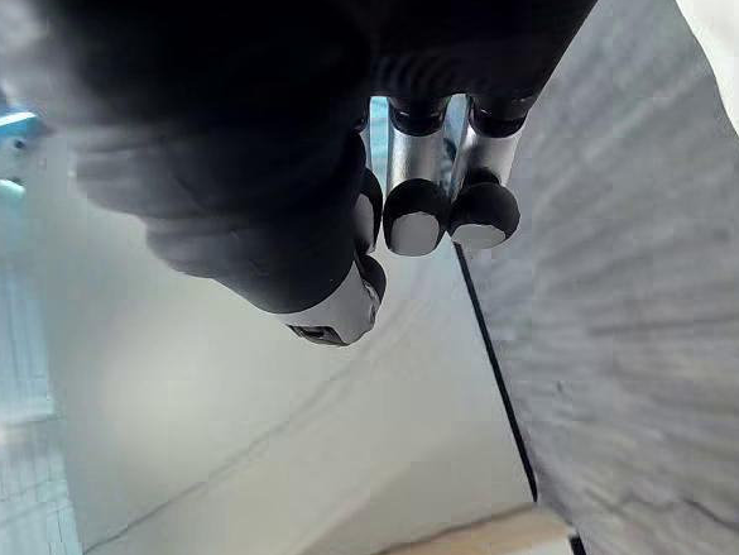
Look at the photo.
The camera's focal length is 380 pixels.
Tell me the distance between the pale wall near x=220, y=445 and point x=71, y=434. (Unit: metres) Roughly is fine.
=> Roughly 0.66 m.
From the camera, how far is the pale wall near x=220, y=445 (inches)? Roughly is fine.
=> Looks like 68 in.
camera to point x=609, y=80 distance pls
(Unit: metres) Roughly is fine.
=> Estimated at 1.01 m.
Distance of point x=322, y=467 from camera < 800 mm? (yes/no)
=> No.
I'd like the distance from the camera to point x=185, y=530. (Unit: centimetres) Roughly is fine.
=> About 164 cm from the camera.
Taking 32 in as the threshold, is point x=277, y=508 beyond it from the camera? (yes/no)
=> Yes.
